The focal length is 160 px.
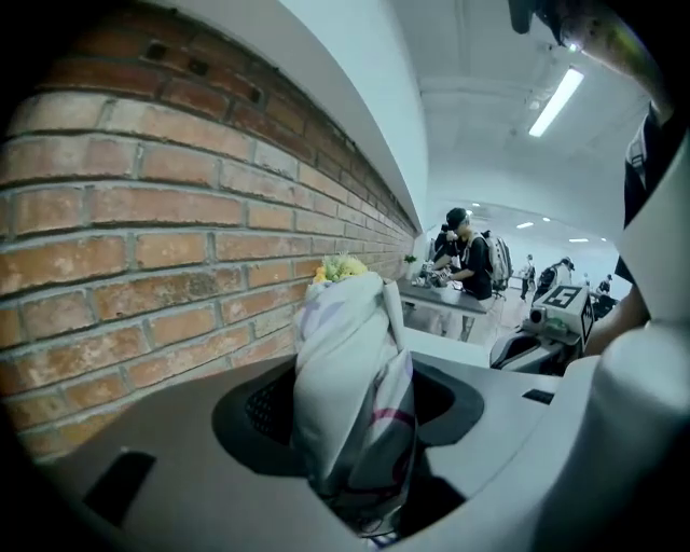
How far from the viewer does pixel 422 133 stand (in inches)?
50.98

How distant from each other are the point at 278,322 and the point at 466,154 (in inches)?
150.17

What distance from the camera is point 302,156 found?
0.32 m

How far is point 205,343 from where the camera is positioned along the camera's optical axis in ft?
0.70

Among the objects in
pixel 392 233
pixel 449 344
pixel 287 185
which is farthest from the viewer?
pixel 392 233

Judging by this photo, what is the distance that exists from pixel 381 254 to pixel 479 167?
10.156 ft

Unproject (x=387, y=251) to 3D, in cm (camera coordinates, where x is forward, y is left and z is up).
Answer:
(112.9, -29.3, 16.6)

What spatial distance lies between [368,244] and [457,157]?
10.477 feet

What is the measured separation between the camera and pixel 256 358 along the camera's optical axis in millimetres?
311

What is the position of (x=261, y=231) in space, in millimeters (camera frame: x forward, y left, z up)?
(284, 161, 83)

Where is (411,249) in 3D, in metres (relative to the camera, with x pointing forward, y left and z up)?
(2.513, -1.049, 0.412)

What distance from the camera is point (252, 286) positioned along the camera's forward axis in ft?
0.94

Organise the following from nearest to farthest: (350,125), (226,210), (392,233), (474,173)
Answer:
1. (226,210)
2. (350,125)
3. (392,233)
4. (474,173)

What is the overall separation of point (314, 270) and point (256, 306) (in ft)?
0.63

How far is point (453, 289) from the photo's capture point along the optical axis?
1491 mm

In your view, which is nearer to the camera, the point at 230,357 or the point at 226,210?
the point at 226,210

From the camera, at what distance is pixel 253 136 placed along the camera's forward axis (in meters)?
0.21

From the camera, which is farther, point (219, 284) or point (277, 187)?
point (277, 187)

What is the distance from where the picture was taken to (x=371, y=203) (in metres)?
0.73

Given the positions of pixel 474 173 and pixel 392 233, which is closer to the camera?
pixel 392 233

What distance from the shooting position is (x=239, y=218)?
0.24 meters

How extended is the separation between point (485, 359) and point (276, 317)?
2.405ft

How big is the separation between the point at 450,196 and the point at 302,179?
3189 mm
